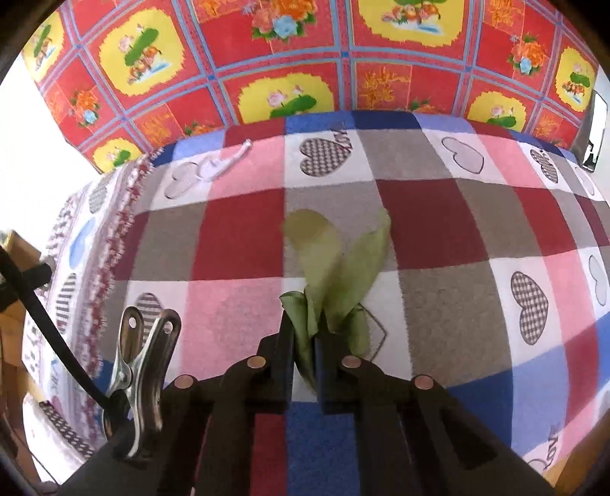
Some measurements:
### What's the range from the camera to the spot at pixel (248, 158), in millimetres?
About 216 millimetres.

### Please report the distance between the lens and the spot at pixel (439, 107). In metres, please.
About 0.214 metres.

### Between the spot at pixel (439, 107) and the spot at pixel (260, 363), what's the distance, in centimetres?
About 31.9 centimetres.

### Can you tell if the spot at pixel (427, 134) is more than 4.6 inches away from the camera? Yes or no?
Yes.

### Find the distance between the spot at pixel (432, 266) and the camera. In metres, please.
About 0.139 metres.

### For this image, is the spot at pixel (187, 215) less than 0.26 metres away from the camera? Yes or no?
Yes.

